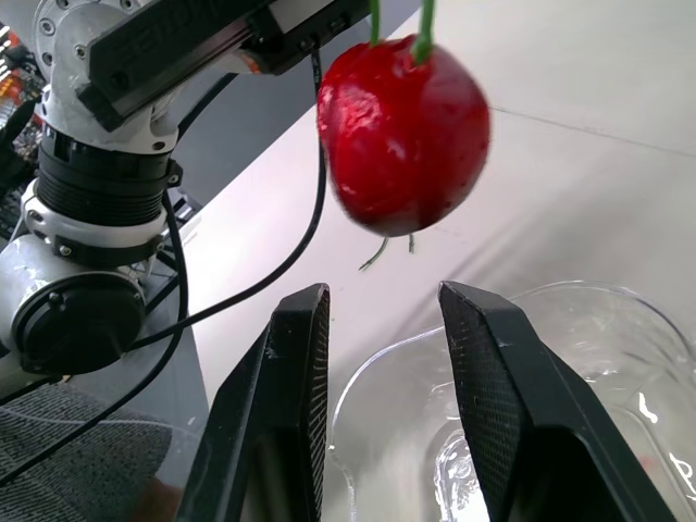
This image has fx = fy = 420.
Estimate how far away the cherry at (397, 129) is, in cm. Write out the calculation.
Physical size ≈ 2.7 cm
Edges: (330, 167), (478, 85)
Apparent size = √((478 - 330)² + (167 - 85)²) = 169 px
Distance = focal length × physical size / apparent size = 420 × 2.7 / 169 = 6.7 cm
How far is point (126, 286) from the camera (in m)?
0.226
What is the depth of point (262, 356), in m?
0.068
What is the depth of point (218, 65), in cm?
13.3
